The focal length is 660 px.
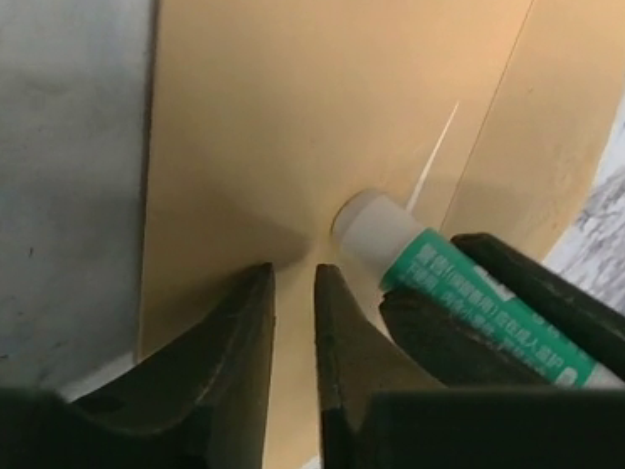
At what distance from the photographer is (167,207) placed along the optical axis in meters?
0.116

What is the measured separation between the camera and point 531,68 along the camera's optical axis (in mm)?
184

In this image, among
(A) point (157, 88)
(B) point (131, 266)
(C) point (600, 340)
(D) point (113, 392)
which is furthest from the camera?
(C) point (600, 340)

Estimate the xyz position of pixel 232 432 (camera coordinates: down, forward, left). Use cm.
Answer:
(2.5, 8.4, 1.0)

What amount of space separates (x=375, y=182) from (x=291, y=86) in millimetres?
48

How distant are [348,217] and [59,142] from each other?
0.078 m

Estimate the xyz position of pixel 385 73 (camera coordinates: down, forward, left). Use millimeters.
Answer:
(-34, 137, -15)

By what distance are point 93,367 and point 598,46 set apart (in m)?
0.180

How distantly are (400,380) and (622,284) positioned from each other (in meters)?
0.586

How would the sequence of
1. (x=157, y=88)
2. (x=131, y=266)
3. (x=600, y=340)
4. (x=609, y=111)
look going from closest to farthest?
1. (x=157, y=88)
2. (x=131, y=266)
3. (x=600, y=340)
4. (x=609, y=111)

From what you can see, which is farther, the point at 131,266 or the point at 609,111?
the point at 609,111

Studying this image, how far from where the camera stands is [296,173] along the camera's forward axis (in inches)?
5.40

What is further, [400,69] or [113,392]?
[400,69]

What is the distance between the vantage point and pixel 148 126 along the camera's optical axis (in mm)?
104

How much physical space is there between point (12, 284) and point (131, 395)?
0.129 feet

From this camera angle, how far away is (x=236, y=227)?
0.438 ft

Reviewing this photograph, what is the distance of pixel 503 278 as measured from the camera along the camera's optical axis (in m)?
0.157

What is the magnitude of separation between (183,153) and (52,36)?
0.107 feet

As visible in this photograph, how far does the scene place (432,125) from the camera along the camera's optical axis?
0.164m

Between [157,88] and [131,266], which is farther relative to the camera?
[131,266]

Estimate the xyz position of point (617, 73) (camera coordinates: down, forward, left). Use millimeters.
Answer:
(-59, 235, -111)

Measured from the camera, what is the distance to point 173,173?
0.369 ft

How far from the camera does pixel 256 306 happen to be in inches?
4.61
